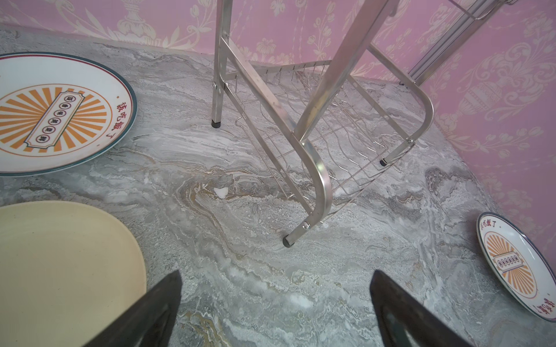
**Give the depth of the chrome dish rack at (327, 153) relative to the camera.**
16.4 in.

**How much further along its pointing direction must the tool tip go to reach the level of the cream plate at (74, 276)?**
2.7 in.

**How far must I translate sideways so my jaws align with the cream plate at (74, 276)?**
Left 8.1 in.

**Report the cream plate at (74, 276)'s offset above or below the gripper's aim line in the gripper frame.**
Down 3.6 in.

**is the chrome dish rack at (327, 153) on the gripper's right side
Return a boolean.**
True

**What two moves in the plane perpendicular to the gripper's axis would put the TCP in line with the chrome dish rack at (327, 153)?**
Right 4.3 in, down 2.8 in.

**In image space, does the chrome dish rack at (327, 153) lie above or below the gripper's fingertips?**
Above.

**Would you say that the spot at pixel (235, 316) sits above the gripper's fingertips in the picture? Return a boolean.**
False.

